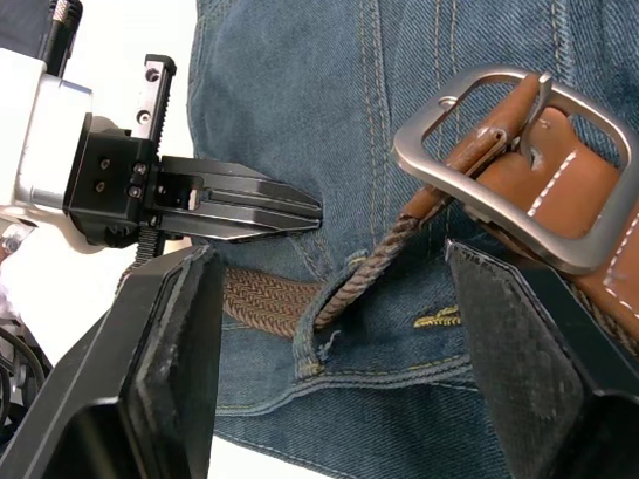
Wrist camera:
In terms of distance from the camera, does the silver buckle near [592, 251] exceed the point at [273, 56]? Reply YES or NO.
NO

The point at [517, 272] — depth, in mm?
Its depth is about 77 millimeters.

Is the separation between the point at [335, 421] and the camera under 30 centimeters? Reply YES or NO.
YES

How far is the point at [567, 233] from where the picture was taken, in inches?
Estimated at 3.5 inches.

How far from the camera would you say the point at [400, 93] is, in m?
I'd say 0.161 meters.

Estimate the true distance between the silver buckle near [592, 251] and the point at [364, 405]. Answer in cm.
~8.5 centimeters

